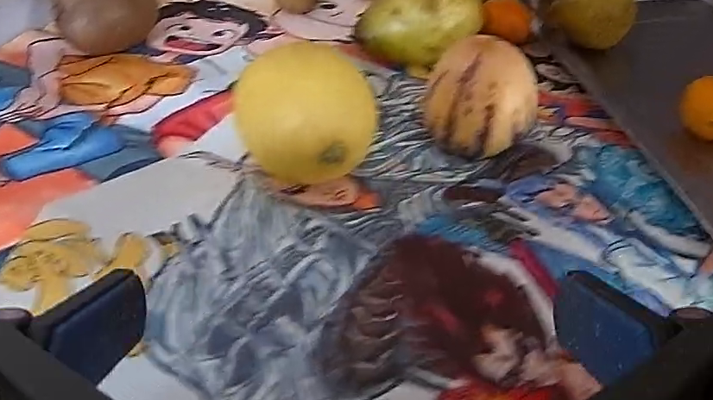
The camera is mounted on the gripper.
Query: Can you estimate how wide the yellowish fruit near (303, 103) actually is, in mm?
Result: 53
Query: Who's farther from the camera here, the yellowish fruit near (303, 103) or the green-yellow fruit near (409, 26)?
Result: green-yellow fruit
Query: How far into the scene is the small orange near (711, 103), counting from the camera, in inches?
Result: 11.4
